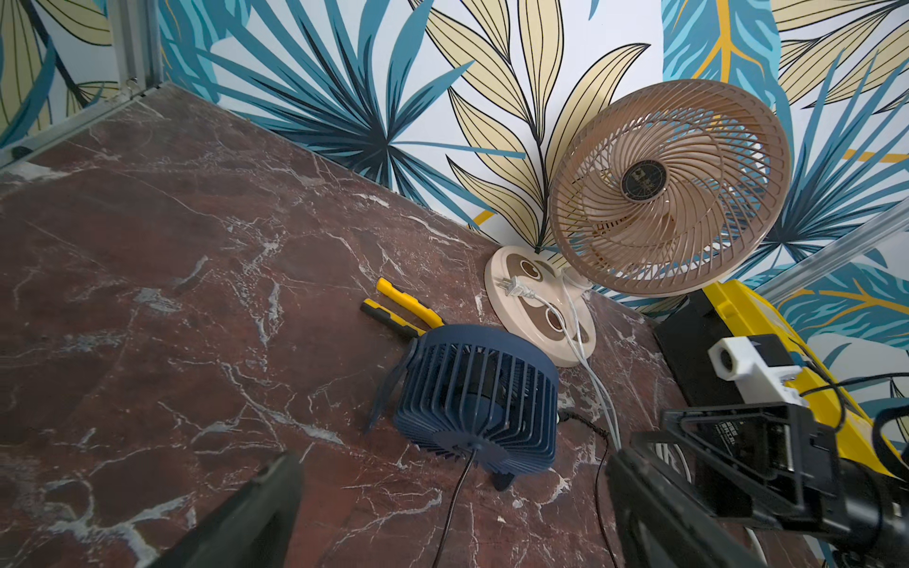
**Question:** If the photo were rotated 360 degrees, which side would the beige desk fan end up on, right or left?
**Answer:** Right.

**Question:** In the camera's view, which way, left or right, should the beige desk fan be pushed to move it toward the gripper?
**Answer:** Left.

